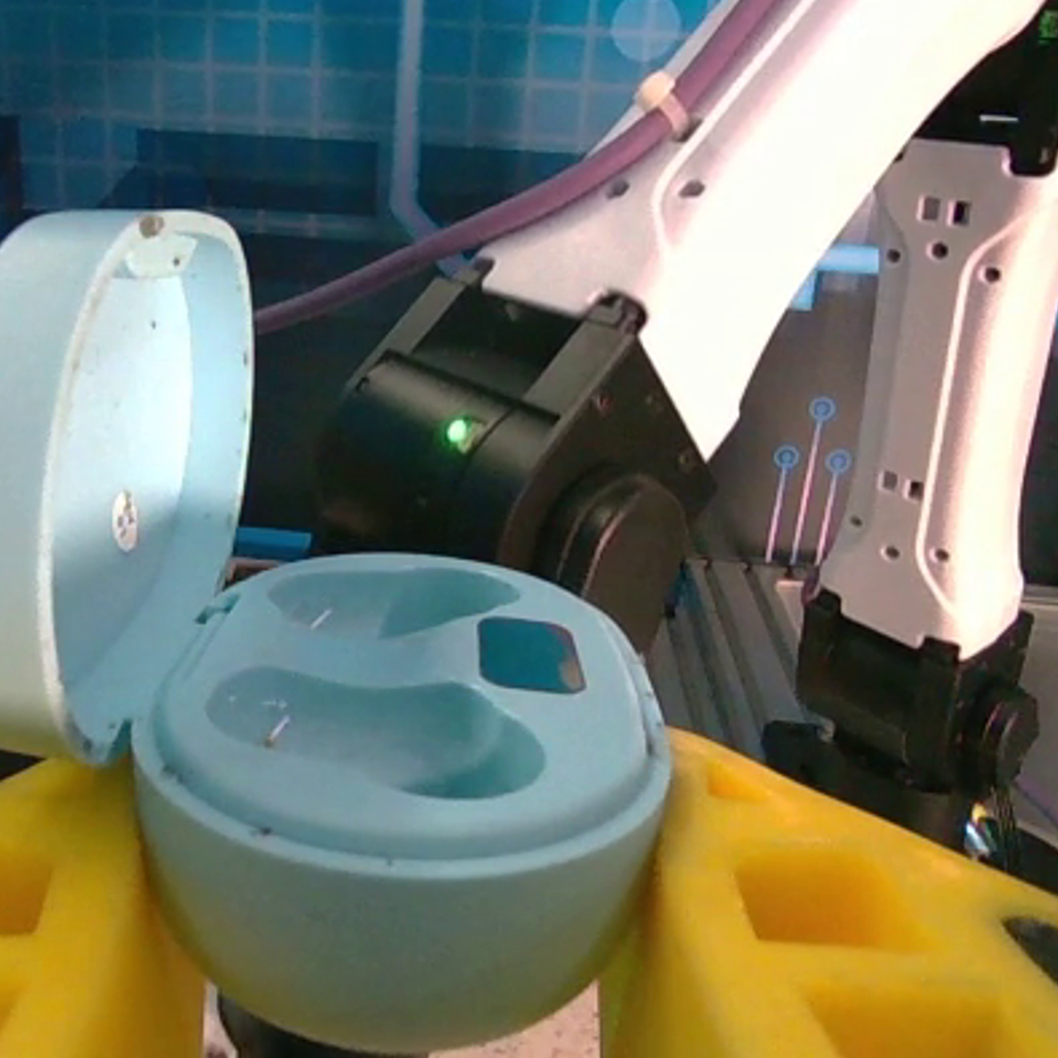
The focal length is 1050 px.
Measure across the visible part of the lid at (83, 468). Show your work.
Physical size ≈ 3.7 cm
Opposite edges: (52, 754), (112, 211)
Apparent size = √((112 − 52)² + (754 − 211)²) = 546 px
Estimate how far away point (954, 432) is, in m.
0.38
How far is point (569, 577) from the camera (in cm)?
20.8
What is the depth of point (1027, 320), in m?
0.36
